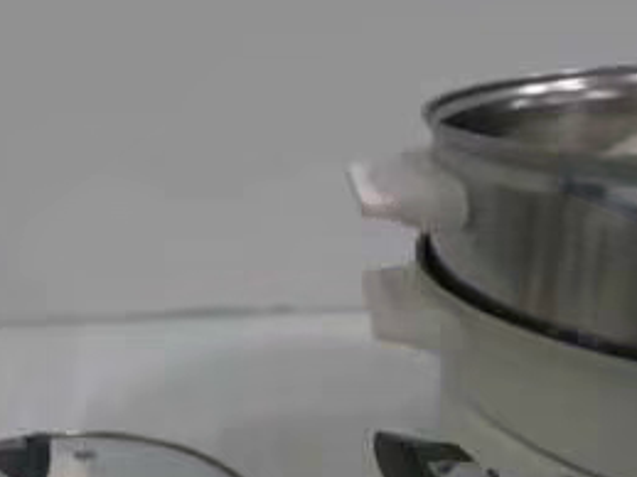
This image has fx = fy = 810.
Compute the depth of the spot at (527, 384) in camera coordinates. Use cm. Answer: Approximately 34.3 cm.
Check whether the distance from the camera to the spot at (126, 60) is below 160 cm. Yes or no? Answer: Yes.
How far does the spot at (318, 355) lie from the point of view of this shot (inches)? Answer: Approximately 26.0 in.
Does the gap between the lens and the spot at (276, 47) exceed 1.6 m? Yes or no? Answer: No.
